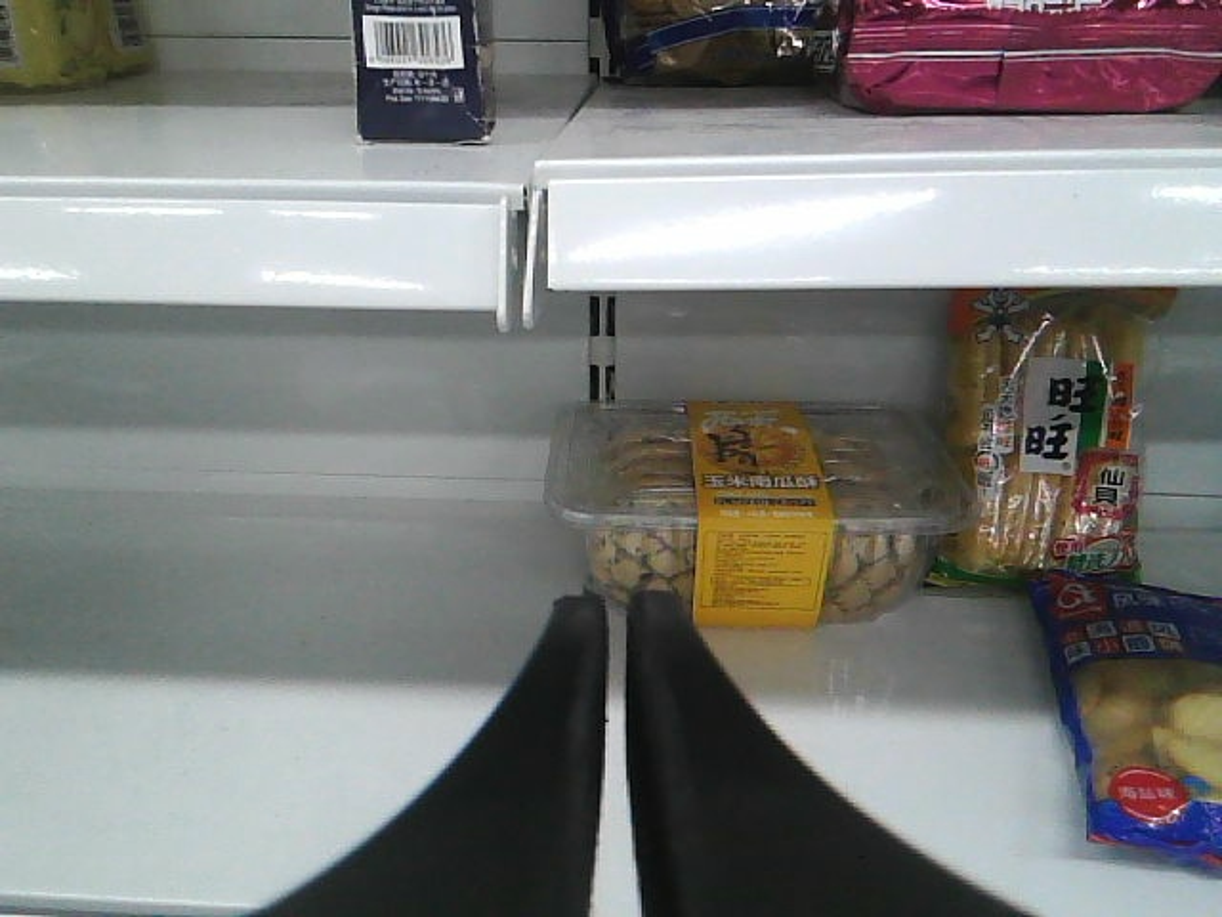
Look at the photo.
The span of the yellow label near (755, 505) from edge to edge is 75mm.
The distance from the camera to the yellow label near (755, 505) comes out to 526mm.
